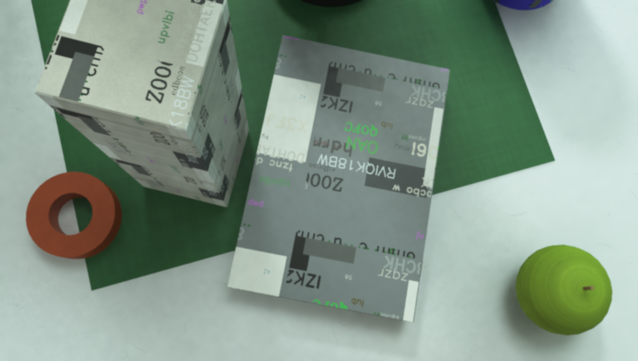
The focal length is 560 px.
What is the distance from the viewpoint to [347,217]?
1.387 ft

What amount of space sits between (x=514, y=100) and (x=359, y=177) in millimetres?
163

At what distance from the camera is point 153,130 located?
0.851ft

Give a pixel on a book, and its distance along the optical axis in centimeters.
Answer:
(342,180), 42.9 centimeters

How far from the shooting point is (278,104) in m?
0.438

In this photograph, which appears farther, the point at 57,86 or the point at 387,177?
the point at 387,177

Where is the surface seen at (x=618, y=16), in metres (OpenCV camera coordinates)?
(0.272, -0.149, 0.510)

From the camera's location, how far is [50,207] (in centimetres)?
41.7

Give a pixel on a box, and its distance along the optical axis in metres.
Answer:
(153, 90), 0.248 metres

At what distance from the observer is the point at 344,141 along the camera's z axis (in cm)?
43.5

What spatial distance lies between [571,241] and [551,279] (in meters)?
0.080

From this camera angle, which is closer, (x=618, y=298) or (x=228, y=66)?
(x=228, y=66)

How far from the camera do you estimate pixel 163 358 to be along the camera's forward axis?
420mm

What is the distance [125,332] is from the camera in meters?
0.422

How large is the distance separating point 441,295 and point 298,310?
0.375 ft

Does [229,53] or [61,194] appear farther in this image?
[61,194]

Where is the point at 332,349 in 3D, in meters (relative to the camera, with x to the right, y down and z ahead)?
(0.010, 0.130, 0.430)

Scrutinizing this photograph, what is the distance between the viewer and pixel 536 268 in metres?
0.408

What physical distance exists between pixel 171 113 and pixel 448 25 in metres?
0.324
